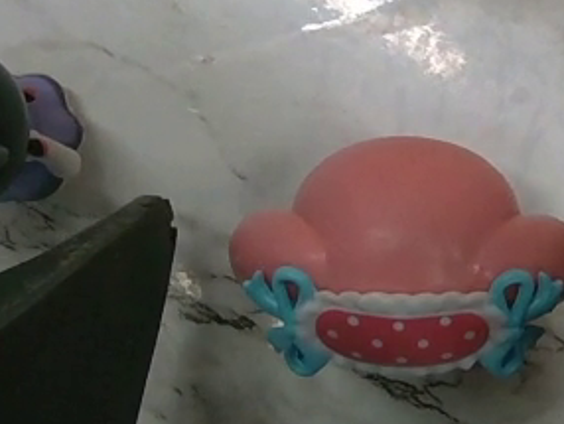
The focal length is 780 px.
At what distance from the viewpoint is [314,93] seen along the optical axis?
0.558 ft

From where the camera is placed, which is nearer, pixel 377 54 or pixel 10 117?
pixel 10 117

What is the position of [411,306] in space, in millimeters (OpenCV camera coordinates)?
(19, 14, 112)

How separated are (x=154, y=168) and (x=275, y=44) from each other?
0.04 meters

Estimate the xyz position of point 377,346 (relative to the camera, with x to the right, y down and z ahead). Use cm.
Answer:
(1.4, 2.0, 11.7)

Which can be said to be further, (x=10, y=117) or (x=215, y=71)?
(x=215, y=71)

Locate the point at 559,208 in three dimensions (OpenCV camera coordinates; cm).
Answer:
(5.9, -0.1, 16.1)

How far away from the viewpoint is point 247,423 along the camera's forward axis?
176 mm

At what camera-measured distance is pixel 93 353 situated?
12.2 cm

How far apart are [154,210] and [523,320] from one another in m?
0.07

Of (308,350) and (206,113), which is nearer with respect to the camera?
(308,350)

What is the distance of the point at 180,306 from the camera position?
0.18 meters

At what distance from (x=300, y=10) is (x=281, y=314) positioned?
0.254ft

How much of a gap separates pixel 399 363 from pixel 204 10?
94 millimetres

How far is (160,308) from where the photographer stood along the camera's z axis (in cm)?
15.2

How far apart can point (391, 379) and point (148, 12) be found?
0.318 ft

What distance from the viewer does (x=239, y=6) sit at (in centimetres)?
17.2

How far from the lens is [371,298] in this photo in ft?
0.37

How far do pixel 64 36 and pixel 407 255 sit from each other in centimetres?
10.5

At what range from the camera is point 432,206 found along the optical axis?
117 mm

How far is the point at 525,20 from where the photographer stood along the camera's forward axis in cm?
16.1
